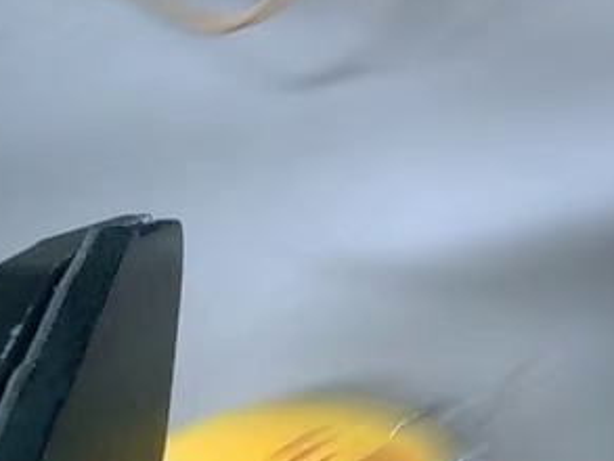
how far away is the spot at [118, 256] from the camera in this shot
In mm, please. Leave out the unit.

79

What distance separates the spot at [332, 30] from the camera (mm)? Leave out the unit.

231

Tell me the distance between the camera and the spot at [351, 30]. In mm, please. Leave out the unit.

230

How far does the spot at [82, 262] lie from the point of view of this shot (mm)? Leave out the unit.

77

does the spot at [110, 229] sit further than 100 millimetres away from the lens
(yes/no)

No

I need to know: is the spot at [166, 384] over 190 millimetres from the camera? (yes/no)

No

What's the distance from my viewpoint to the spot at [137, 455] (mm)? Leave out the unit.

82

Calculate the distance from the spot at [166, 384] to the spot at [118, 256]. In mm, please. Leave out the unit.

21

